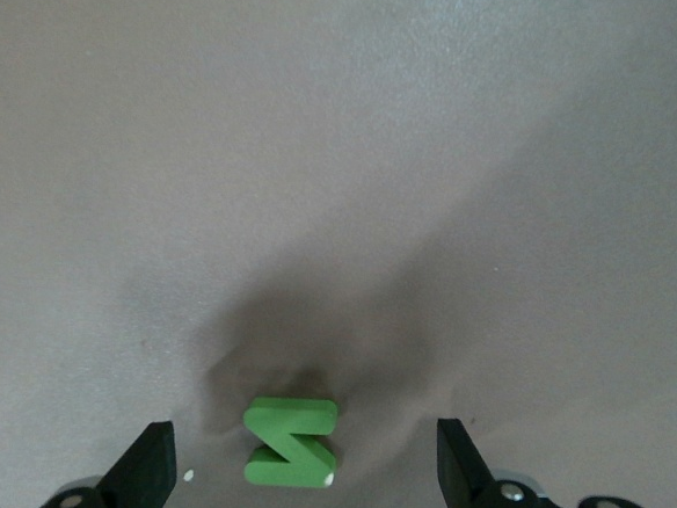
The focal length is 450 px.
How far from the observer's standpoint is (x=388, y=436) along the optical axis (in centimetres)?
16.0

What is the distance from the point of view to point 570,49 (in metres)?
0.138

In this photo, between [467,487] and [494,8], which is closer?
[467,487]

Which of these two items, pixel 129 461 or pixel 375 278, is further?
pixel 375 278

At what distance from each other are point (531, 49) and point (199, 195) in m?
0.115

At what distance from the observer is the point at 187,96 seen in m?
0.147

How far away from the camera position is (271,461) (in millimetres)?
155

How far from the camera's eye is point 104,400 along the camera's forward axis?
16.5 cm

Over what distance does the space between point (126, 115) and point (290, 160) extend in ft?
0.186

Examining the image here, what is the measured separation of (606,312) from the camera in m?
0.148

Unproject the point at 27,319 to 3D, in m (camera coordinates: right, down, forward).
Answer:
(-0.114, 0.024, 0.162)

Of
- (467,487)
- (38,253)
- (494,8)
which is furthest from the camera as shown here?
(38,253)

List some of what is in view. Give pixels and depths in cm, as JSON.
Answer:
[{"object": "green zigzag letter", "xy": [291, 443], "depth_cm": 15.4}]

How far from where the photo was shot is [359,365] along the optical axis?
0.156 metres

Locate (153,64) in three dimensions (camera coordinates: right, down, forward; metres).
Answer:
(-0.060, -0.062, 0.146)

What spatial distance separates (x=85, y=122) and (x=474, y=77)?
12.8cm

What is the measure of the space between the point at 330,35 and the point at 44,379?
6.30 inches

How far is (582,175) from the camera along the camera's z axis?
143 mm
